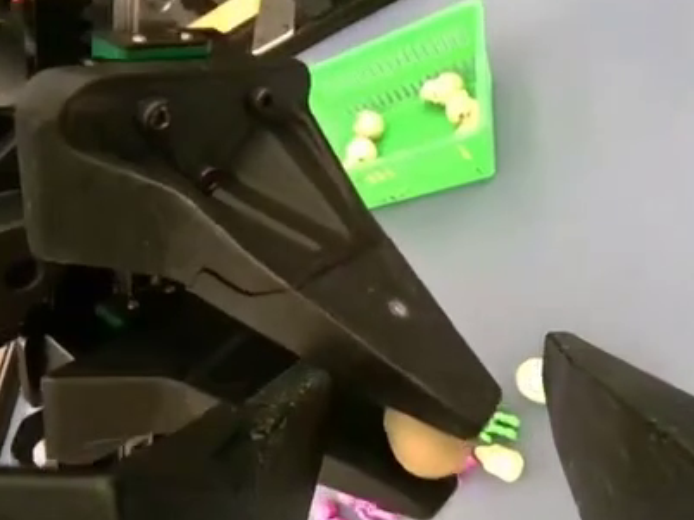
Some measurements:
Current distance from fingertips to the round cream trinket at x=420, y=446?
The gap from the gripper tips to the round cream trinket at x=420, y=446 is around 0.9 in.
